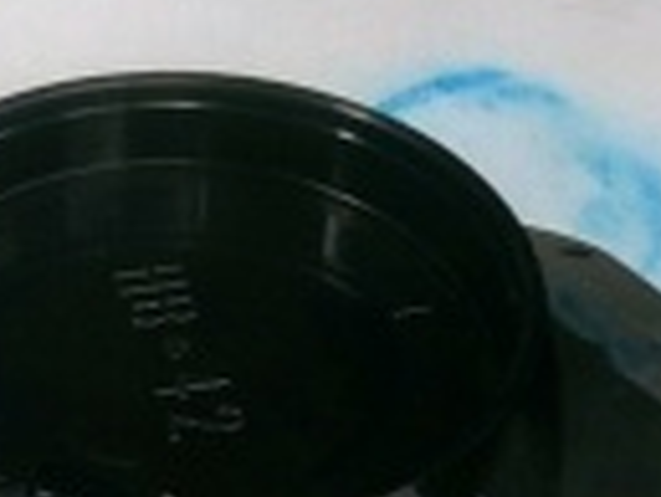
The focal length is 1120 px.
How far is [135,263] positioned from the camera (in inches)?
3.70

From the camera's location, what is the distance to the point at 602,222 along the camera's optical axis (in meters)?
0.170

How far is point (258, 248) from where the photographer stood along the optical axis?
0.316 ft

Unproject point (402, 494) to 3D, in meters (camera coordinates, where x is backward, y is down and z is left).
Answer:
(-0.069, 0.015, -0.004)

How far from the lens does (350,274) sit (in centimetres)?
9.4

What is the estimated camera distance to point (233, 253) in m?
0.096

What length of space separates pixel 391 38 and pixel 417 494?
131mm

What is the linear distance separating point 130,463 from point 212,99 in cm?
3.2

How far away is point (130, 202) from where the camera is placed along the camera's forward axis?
3.75 inches

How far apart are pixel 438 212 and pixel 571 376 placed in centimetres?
1.8

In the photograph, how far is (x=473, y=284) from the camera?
0.090 metres

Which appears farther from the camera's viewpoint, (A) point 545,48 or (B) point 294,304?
(A) point 545,48

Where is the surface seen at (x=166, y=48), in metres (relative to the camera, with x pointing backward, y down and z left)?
(-0.192, -0.034, 0.028)

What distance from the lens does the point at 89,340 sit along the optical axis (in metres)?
0.089

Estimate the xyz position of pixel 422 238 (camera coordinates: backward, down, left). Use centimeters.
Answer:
(-9.3, -0.1, -0.7)

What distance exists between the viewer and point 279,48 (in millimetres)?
191

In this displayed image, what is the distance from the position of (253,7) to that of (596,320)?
0.414 ft

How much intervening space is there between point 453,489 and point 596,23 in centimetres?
13.4

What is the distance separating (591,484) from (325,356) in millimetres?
22
